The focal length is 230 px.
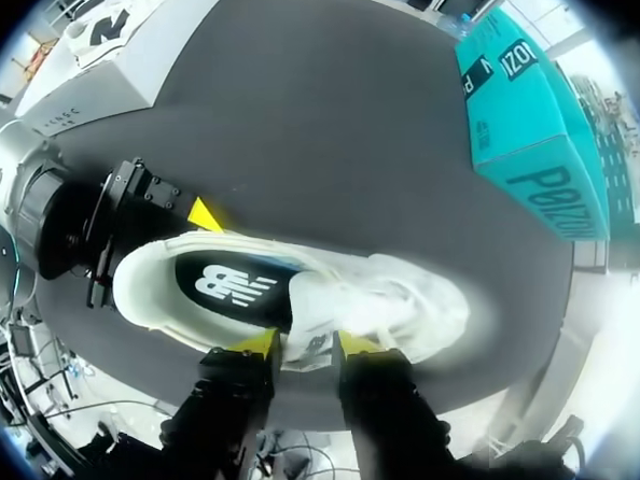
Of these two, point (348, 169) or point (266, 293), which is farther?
point (348, 169)

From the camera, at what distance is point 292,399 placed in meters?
0.208

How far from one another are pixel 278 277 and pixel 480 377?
368 mm

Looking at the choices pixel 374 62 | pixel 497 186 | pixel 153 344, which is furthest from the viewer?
pixel 497 186

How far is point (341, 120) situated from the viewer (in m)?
0.220

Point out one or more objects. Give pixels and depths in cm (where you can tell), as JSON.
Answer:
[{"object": "dark insole", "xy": [225, 288], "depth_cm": 15.9}, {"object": "white tongue", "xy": [308, 342]}]

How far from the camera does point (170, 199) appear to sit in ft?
0.486

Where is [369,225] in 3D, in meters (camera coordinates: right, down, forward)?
(0.048, -0.015, 0.222)

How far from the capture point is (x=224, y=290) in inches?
6.25

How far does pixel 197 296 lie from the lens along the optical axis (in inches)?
6.14

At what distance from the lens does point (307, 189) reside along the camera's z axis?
0.213 meters

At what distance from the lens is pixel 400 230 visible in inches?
8.97

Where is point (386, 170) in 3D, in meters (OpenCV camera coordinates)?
(0.070, -0.073, 0.226)

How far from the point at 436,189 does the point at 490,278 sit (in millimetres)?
153

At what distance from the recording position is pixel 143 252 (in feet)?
0.316

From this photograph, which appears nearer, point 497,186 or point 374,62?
point 374,62

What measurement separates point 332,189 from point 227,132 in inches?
4.85

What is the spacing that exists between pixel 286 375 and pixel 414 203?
0.228 metres
